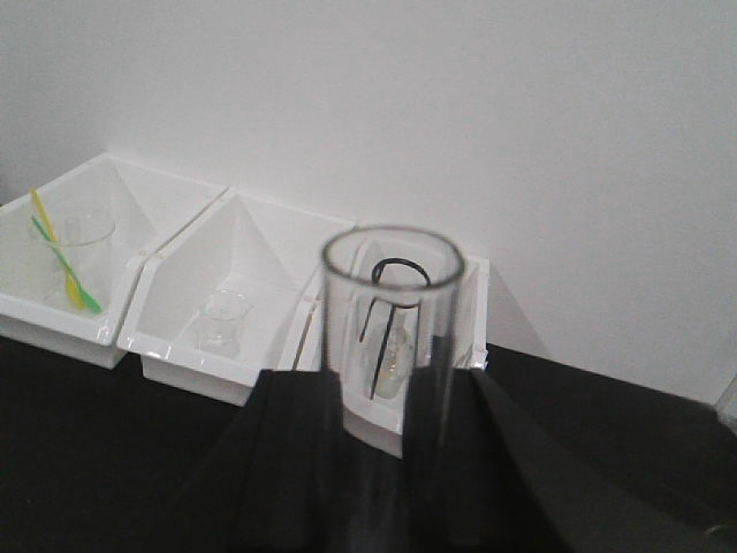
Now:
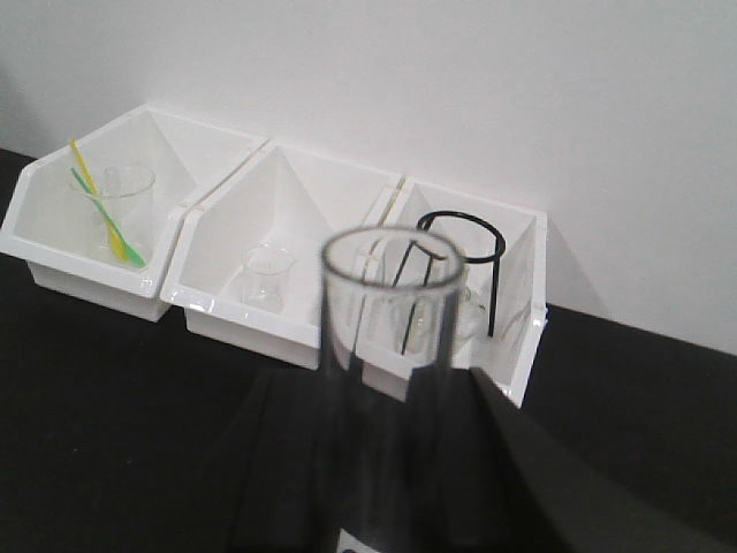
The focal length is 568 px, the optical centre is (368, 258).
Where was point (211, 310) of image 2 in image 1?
[167, 357]
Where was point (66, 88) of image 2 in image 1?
[26, 136]
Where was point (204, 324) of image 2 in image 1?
[160, 371]
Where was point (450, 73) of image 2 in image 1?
[399, 132]
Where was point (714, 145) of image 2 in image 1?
[635, 201]
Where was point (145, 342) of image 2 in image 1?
[100, 389]
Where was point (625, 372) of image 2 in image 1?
[564, 410]
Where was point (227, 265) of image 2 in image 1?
[184, 311]
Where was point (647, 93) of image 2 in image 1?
[574, 155]
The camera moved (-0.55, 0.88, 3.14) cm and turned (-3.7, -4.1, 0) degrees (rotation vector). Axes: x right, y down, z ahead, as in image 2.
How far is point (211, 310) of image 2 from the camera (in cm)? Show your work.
In image 1: (167, 357)
Lens distortion: small
With the camera's turn undone = (167, 357) rotated by (3.7, 4.1, 0) degrees = (213, 318)
Parallax in y = 318 - 310 = 8 px, too small to triangulate
Depth ≈ 48.6 cm
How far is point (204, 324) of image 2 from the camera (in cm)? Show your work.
In image 1: (160, 371)
Lens distortion: small
With the camera's turn undone = (160, 371) rotated by (3.7, 4.1, 0) degrees = (207, 331)
Parallax in y = 331 - 324 = 7 px, too small to triangulate
Depth ≈ 52.3 cm
